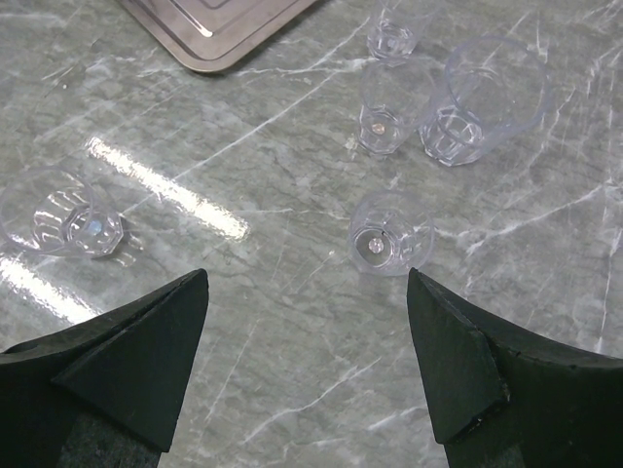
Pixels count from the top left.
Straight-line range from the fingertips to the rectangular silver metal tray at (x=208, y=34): 337 mm.
